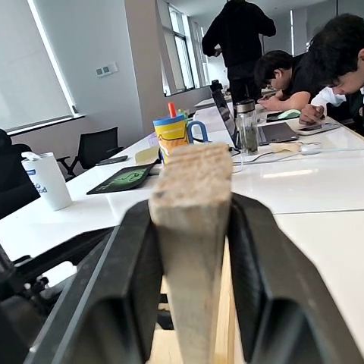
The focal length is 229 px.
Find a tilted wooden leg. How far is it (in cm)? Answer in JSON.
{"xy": [191, 220], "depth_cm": 7.2}
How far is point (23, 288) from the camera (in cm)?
15.3
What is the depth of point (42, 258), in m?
0.164
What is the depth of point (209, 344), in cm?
10.0
